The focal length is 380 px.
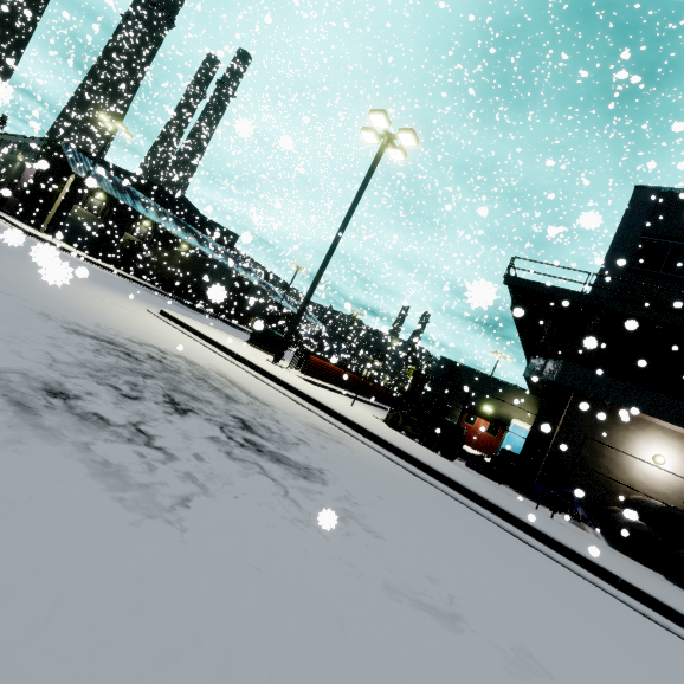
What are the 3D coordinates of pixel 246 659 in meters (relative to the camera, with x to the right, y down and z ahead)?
(-0.41, 1.38, 1.68)

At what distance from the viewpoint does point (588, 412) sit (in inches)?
644

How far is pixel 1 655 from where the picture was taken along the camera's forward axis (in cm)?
127

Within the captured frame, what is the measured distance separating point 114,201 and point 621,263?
43.5 meters

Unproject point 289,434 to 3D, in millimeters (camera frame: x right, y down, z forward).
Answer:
(-816, 1438, 5928)

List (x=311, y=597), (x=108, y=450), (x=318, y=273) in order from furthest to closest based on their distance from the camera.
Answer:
(x=318, y=273) → (x=108, y=450) → (x=311, y=597)

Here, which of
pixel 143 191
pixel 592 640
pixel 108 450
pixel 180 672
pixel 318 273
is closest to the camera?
pixel 180 672

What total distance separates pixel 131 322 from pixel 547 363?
16428mm

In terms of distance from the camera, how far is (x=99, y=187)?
1245 inches

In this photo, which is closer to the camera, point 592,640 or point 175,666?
point 175,666

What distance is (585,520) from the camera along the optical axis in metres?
11.0

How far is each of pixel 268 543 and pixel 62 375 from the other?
111 inches

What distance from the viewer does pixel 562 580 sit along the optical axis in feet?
17.3

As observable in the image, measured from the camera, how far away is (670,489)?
14436 millimetres

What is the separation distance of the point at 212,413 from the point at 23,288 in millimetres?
5186

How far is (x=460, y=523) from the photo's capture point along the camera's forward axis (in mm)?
5694

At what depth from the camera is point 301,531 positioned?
9.93 feet

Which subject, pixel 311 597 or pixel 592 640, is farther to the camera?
pixel 592 640

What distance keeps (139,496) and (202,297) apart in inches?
1521

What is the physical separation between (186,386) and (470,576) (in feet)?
14.7

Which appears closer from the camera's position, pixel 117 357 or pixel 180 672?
pixel 180 672

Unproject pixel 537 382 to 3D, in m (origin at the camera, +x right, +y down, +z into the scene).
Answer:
(9.49, 1.97, 18.28)

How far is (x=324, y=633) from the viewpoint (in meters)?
2.08
